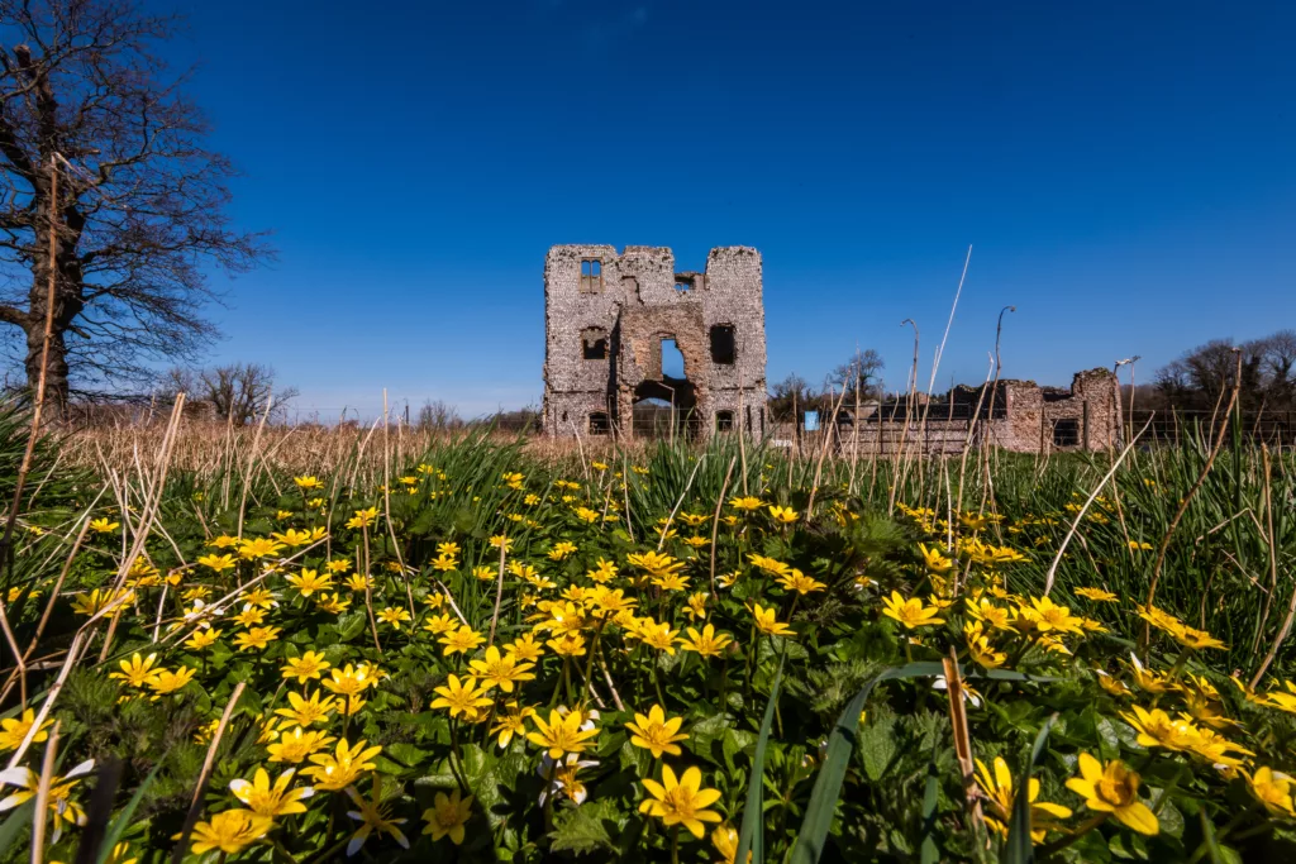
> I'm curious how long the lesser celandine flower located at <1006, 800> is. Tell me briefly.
About 3.6 cm.
